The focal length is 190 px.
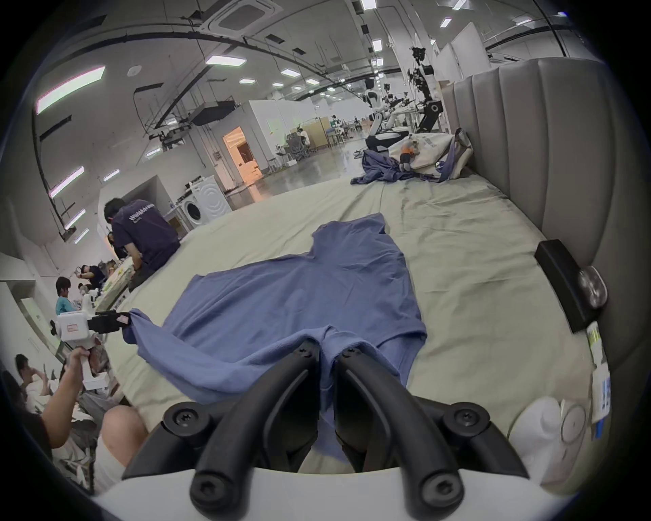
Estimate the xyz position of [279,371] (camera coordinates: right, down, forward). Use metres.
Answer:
(-0.020, 0.048, 0.073)

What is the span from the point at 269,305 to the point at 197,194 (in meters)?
3.132

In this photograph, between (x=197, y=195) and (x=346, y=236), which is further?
(x=197, y=195)

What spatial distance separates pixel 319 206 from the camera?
667 mm

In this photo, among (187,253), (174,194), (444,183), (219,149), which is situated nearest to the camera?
(444,183)

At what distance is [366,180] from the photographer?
718 millimetres

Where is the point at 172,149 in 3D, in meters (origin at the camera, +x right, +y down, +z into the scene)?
(-5.872, -4.261, 5.024)

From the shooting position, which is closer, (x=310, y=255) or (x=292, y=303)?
(x=292, y=303)

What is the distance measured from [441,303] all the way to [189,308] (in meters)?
0.572

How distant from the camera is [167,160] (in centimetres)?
496.2

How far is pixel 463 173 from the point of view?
1.659 ft

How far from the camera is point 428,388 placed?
0.160 m

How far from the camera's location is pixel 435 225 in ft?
1.199

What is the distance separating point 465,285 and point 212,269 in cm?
67.7

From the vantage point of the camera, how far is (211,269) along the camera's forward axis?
0.584 metres

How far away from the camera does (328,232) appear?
456 mm

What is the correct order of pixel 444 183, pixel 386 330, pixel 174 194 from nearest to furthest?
pixel 386 330, pixel 444 183, pixel 174 194

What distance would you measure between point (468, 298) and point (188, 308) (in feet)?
2.030

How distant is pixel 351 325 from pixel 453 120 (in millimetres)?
837

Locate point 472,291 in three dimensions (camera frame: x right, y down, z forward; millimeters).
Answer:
(211, 44, 223)

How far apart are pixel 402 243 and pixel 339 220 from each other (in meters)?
0.212

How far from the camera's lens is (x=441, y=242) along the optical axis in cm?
32.1

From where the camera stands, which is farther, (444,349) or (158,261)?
(158,261)
